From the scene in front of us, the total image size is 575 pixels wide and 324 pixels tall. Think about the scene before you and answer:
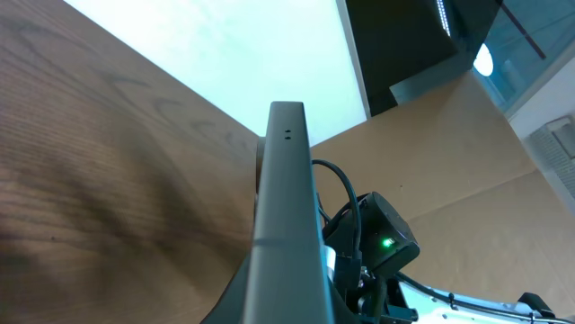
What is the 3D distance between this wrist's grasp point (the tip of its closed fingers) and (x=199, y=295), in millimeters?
370

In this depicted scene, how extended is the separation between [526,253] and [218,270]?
0.936 metres

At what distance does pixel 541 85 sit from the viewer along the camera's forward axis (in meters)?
1.757

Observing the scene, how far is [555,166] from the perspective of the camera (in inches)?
108.74

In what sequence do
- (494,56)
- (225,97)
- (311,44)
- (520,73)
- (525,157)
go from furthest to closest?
(494,56) > (520,73) > (525,157) > (225,97) > (311,44)

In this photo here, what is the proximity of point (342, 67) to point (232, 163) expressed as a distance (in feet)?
1.321

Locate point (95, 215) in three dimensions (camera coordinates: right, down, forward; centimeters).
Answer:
(-20.8, 5.7, 31.0)

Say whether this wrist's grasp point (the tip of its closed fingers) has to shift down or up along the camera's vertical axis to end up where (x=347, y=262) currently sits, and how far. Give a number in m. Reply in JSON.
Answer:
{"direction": "down", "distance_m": 0.032}

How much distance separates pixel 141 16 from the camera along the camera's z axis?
18.13 inches

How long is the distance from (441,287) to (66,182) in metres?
1.033

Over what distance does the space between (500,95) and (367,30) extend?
10.061 feet

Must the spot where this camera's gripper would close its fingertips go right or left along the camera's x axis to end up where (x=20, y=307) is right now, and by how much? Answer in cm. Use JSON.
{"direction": "left", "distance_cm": 20.5}

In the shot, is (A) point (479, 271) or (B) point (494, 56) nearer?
(A) point (479, 271)

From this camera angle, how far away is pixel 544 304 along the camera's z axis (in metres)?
0.352

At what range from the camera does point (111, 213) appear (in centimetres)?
32.9

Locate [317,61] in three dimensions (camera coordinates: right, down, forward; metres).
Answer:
(0.071, -0.255, 0.741)

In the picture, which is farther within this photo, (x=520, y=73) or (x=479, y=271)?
(x=520, y=73)

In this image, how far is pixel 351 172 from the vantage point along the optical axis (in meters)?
1.120

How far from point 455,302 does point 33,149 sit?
466 mm

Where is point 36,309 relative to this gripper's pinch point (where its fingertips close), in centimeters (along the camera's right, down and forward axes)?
(-20.0, 8.3, 13.5)

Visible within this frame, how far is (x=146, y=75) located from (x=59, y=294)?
0.379 metres

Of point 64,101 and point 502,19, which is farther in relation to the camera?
point 502,19

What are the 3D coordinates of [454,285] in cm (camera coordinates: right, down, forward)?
(52.4, 39.3, 92.3)

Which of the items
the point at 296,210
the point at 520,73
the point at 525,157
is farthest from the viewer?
the point at 520,73

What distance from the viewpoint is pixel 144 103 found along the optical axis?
470 millimetres

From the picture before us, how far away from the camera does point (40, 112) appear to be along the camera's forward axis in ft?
0.984

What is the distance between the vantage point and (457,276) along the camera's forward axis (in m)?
0.927
